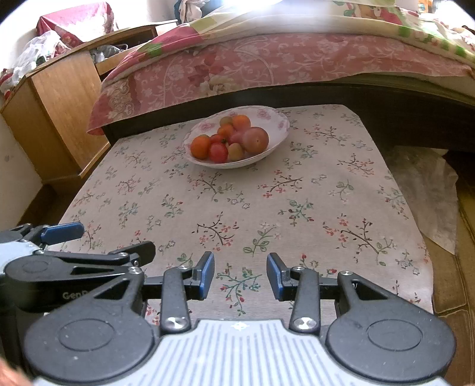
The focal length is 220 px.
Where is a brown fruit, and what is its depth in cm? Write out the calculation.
Location: (234, 150)
Edges: (235, 142), (235, 161)
Span in the image = 161 - 142 = 19 px
Real span ≈ 2.8 cm
Depth = focal length · real span / span in the image = 220 · 2.8 / 19 = 32.4 cm
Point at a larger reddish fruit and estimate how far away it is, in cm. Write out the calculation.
Location: (254, 138)
Edges: (244, 147), (267, 133)
Span in the image = √((267 - 244)² + (147 - 133)²) = 27 px
Real span ≈ 4.0 cm
Depth = focal length · real span / span in the image = 220 · 4.0 / 27 = 32.6 cm
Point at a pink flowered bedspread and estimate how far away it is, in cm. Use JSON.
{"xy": [261, 61], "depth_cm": 37.5}
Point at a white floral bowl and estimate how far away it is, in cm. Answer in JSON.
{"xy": [267, 118], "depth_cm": 38.0}
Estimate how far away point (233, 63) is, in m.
0.389
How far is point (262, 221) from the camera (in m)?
0.261
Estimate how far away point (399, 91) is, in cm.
34.5
